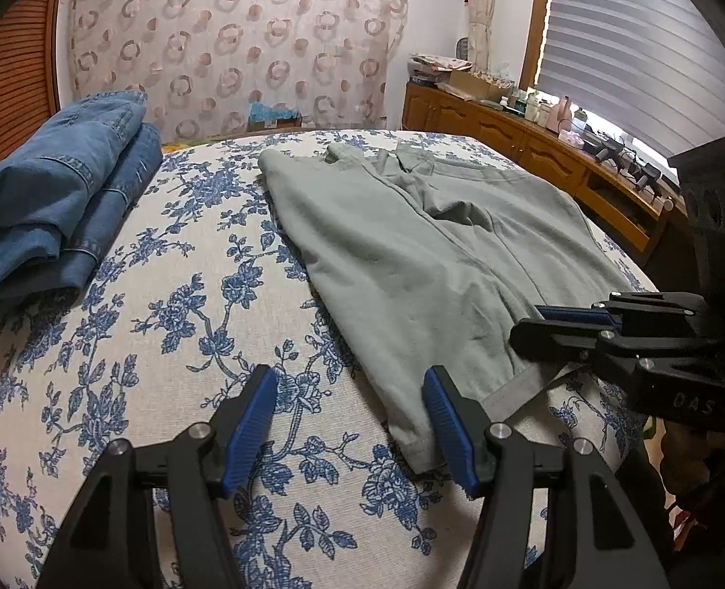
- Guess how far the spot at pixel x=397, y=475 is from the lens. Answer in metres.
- 0.100 m
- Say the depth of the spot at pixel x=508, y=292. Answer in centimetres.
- 15.8 cm
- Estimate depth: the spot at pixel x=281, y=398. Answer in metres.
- 0.117 m
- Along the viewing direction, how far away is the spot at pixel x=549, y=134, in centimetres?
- 110.8 cm
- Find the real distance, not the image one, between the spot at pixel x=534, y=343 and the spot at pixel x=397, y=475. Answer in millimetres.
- 85 mm
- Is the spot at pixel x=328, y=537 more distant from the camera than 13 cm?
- No
